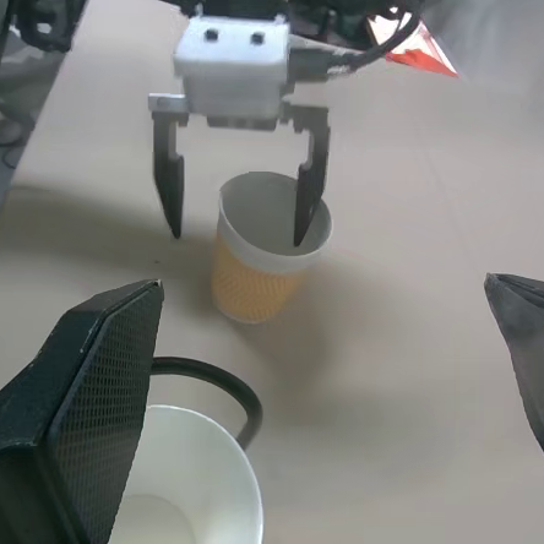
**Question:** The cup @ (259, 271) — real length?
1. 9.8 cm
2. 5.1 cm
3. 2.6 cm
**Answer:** 1

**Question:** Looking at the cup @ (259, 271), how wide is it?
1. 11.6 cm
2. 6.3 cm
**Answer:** 2

